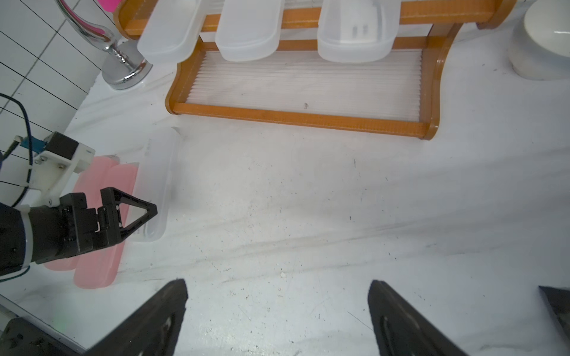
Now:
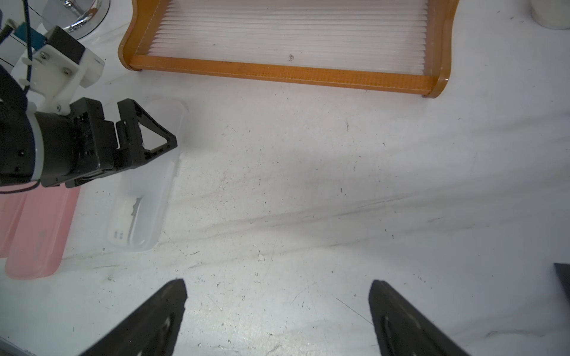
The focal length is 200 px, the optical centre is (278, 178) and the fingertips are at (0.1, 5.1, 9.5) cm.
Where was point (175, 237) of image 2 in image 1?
[210, 256]
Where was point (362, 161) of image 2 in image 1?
[368, 193]
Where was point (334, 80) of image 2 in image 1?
[342, 125]
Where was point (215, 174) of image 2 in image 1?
[243, 202]
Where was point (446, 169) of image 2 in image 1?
[441, 201]
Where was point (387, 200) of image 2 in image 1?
[390, 227]
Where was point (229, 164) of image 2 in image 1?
[254, 194]
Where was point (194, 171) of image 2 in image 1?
[225, 199]
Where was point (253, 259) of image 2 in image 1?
[276, 276]
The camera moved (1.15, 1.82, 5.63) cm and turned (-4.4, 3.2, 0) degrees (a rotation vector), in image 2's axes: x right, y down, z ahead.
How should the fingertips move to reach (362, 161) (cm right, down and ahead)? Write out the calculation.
Same point in image 1: (368, 193)
Lens distortion: small, but non-square pixels can throw off triangulation
Depth by eye ≈ 26.1 cm
Right of the camera ≈ 11.0 cm
Down from the camera ≈ -2.0 cm
Offset = (right, down, depth) − fingertips = (11.0, -2.0, 26.1) − (0.1, 5.1, 9.5) = (10.9, -7.1, 16.6) cm
Between the fingers? no
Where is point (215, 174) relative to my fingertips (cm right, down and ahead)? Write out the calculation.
Same point in image 1: (243, 202)
Lens distortion: small
Corrected for the turn = (243, 202) rotated by (4.4, -3.2, 0) degrees = (232, 187)
Shift in x = 232 − 215 = 17 px
Pixels from centre = 232 − 278 = -46 px
Depth = (focal length × move right − pixels from centre × move ahead) ÷ shift = (200 × 1.15 − (-46) × 5.63) ÷ 17 = (230 − (-258.98)) ÷ 17 = 488.98 ÷ 17 = 28.8 cm
Right of the camera = (x − centre x) × depth ÷ focal length = (215 − 278) × 28.8 ÷ 200 = -9.1 cm
Down from the camera = (y − centre y) × depth ÷ focal length = (174 − 178) × 28.8 ÷ 200 = -0.6 cm
Offset = (right, down, depth) − fingertips = (-9.1, -0.6, 28.8) − (0.1, 5.1, 9.5) = (-9.2, -5.7, 19.3) cm
Between the fingers? no
